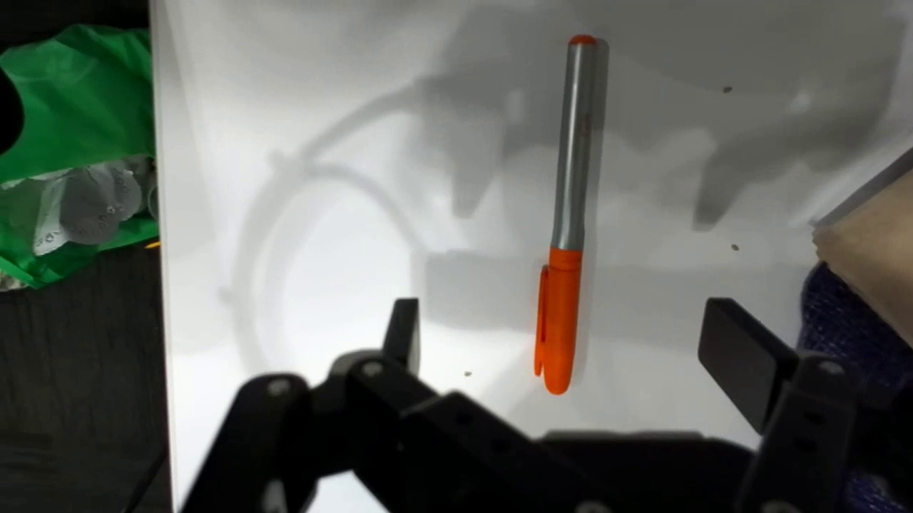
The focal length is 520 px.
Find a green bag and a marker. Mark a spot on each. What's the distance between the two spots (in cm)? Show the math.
Green bag: at (79, 107), depth: about 77.8 cm
Marker: at (568, 221), depth: about 20.1 cm
Difference in the image plane: about 64.3 cm
Depth difference = 77.8 - 20.1 = 57.7 cm
Distance = sqrt(difference in the image plane^2 + depth difference^2) = sqrt(64.3^2 + 57.7^2) = 86.4 cm
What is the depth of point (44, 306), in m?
1.068
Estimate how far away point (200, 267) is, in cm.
22.1
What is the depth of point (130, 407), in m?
1.139
